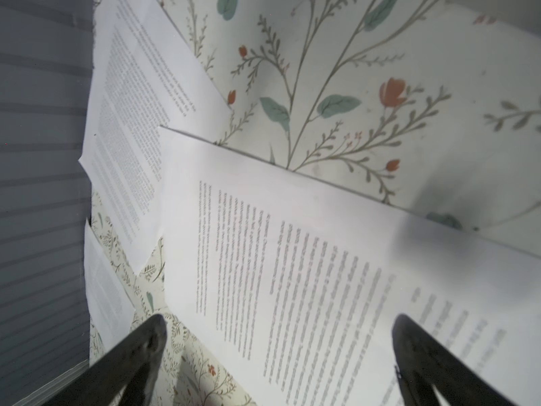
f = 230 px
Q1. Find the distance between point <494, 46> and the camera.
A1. 7.7 centimetres

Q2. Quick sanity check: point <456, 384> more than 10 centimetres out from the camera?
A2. no

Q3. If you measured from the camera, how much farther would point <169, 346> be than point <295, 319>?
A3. 15.9 centimetres

